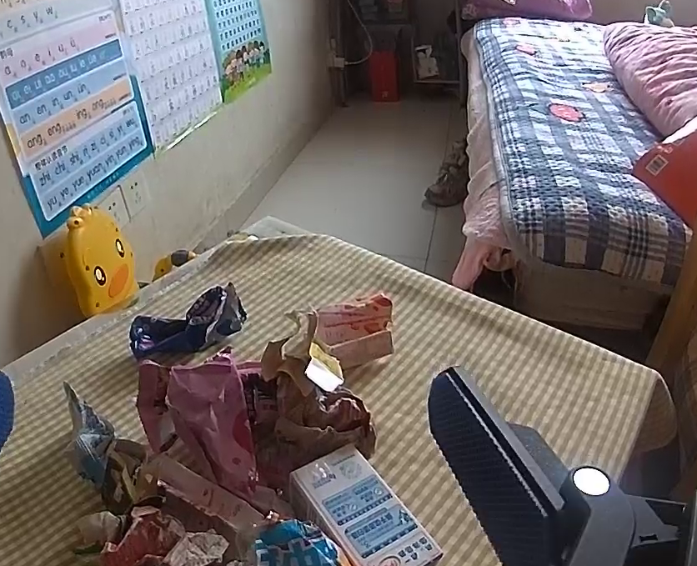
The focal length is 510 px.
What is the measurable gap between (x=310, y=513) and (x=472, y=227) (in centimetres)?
43.1

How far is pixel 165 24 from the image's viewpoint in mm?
1061

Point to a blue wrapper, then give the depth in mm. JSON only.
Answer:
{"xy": [187, 323], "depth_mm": 485}

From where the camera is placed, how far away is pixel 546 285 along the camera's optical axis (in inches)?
23.57

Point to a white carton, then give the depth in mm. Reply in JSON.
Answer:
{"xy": [366, 518], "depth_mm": 308}

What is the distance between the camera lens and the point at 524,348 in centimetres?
47.8

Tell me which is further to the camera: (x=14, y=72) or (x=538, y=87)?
(x=538, y=87)

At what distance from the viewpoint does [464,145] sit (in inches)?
69.52

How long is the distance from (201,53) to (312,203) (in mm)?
639

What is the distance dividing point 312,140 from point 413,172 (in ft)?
1.770

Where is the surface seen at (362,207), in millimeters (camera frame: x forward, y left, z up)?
(1674, -48, 246)

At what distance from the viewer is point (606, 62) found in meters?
1.256

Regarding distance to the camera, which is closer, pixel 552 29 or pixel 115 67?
pixel 115 67

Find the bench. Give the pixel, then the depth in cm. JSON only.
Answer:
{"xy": [538, 336], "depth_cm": 48.5}

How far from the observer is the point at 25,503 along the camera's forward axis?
0.337 metres

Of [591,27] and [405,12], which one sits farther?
[405,12]

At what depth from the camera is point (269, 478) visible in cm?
36.1

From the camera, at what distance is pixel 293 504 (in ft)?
1.115

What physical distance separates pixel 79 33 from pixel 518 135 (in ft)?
2.689

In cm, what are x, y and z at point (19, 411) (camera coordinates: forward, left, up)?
(41.6, 31.2, -13.6)
